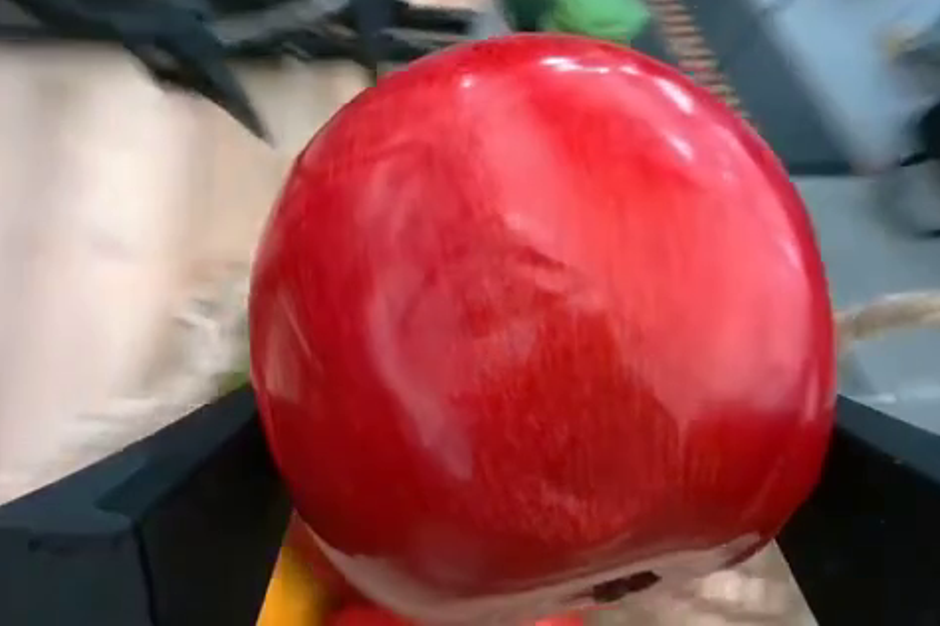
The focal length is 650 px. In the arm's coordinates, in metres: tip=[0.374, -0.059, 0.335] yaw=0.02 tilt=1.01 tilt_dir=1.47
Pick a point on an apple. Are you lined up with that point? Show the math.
Apple: pixel (544, 317)
Where the gripper would land if lowered vertically: (529, 384)
Offset right in the image ≈ -0.010 m (measured in the arm's xy plane; from this camera angle, the point appears right of the landing spot)
Offset up in the image ≈ -0.015 m (measured in the arm's xy plane; from this camera angle, the point appears above the landing spot)
Image right, in the arm's axes = (cos(yaw), sin(yaw)) = (cos(0.02), sin(0.02)) = (1.000, 0.020)
Image up, in the arm's axes = (-sin(yaw), cos(yaw)) = (-0.020, 1.000)
Move = offset right × image right + offset up × image up = -0.010 × (1.000, 0.020) + (-0.015) × (-0.020, 1.000) = (-0.010, -0.015) m
Target = tip + move = (0.374, -0.059) + (-0.010, -0.015) = (0.364, -0.074) m
Length of the move = √((-0.010)² + (-0.015)²) = 0.018 m
Lined up (within 0.02 m)? 0.018 < 0.02, so yes
